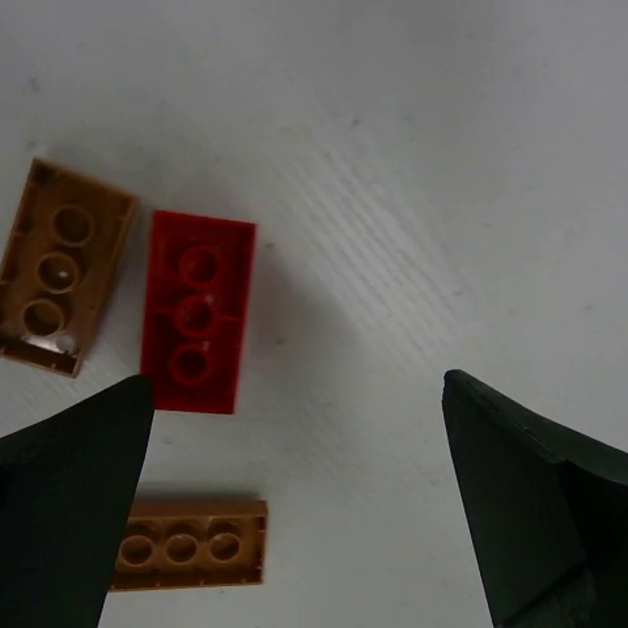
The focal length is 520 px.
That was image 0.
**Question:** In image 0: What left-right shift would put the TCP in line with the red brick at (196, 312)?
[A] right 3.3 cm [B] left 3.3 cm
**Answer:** [B] left 3.3 cm

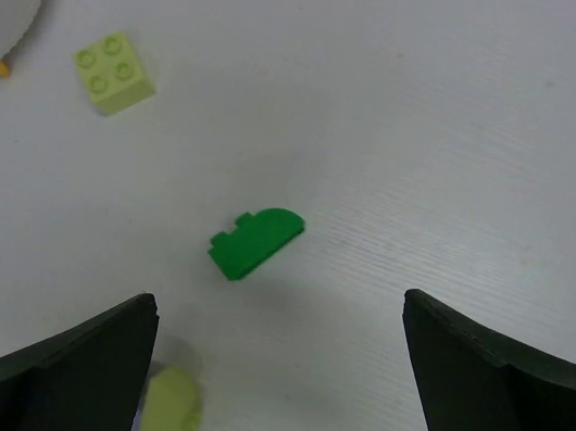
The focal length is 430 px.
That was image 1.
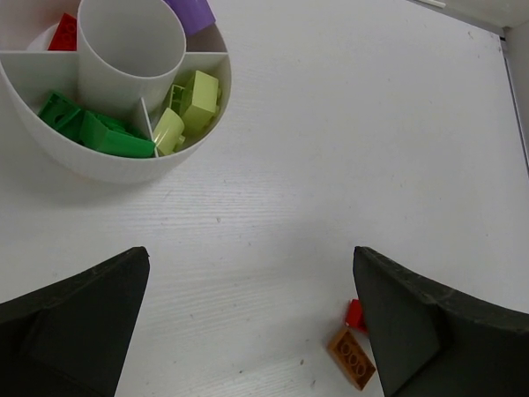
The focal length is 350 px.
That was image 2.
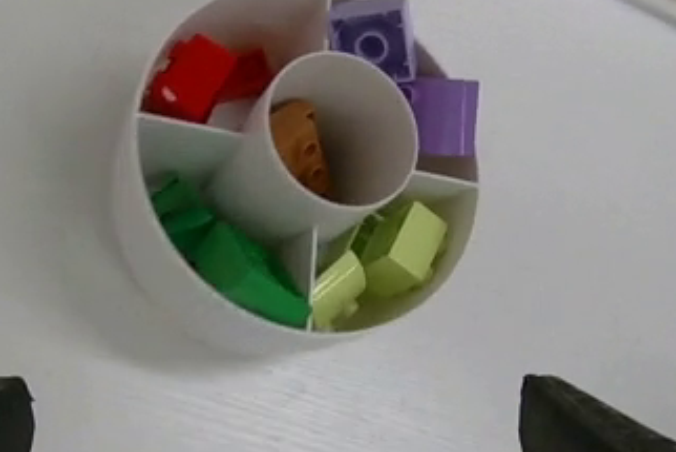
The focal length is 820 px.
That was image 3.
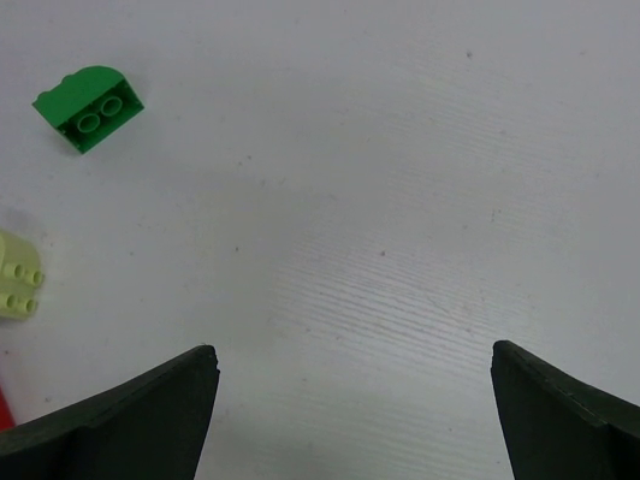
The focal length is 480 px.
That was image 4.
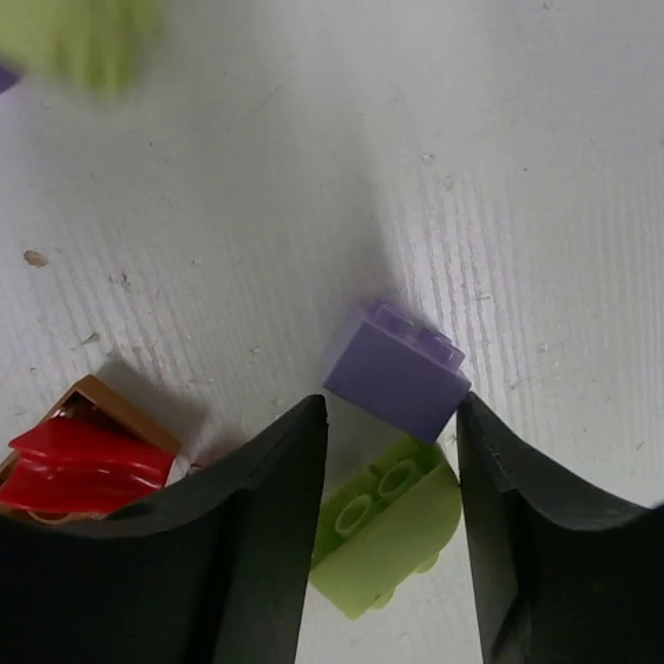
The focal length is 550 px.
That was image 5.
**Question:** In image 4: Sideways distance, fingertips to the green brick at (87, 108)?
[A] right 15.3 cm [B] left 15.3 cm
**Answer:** [B] left 15.3 cm

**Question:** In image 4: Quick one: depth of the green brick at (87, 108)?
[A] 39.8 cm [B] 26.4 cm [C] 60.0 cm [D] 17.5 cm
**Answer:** [B] 26.4 cm

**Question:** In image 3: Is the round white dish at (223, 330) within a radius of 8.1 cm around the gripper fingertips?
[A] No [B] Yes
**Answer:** [A] No

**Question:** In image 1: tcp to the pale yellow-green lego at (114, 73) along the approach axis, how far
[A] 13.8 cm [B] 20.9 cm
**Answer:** [A] 13.8 cm

